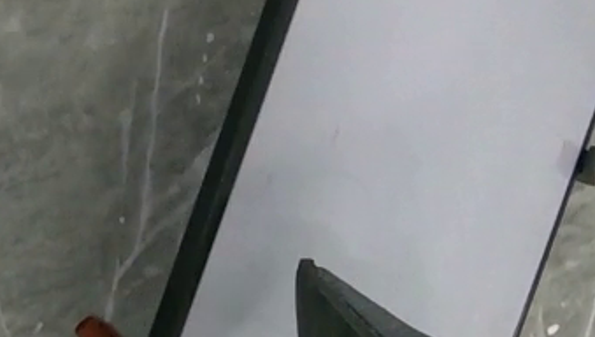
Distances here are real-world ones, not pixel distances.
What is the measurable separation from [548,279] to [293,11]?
339 mm

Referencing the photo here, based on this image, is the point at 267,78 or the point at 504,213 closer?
the point at 267,78

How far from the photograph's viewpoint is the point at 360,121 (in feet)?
0.683

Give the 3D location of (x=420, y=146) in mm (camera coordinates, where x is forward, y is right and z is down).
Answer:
(245, 36, -7)

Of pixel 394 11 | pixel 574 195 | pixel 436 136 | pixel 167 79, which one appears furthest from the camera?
pixel 574 195

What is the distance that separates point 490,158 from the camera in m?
0.308

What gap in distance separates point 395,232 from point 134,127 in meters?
0.150

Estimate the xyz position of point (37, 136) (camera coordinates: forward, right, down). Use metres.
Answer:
(0.326, -0.116, -0.015)

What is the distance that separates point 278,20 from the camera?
0.168 m

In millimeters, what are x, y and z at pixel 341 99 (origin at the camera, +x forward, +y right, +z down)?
(196, 10, -17)

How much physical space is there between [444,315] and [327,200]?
0.126 metres

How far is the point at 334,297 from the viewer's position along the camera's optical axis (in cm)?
12.4

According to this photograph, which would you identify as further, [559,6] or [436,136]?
[559,6]

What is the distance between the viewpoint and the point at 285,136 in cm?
17.9

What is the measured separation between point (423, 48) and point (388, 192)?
0.043 meters

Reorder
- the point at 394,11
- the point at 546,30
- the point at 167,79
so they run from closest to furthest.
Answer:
the point at 394,11 < the point at 546,30 < the point at 167,79

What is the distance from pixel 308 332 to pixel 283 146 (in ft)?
0.181

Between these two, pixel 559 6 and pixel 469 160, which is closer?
pixel 469 160

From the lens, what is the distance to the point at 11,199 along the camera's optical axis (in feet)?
1.058

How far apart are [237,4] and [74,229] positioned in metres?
0.132

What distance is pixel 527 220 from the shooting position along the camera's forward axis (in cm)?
37.8

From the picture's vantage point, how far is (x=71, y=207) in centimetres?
33.6

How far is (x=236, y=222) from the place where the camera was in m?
0.170
